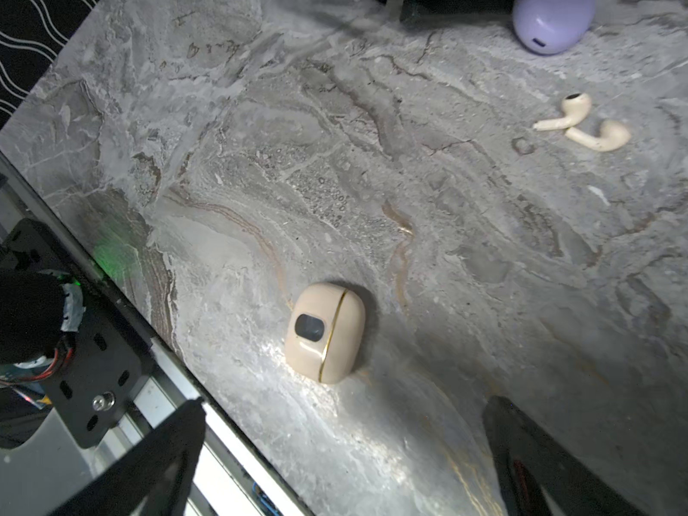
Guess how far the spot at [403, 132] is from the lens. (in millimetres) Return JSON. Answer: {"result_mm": 206}
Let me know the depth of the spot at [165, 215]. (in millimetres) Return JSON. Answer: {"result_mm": 242}
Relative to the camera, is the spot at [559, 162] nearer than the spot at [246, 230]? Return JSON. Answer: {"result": true}
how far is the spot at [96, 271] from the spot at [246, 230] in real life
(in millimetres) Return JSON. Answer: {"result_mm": 141}
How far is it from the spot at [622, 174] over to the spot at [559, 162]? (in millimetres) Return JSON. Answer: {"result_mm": 33}
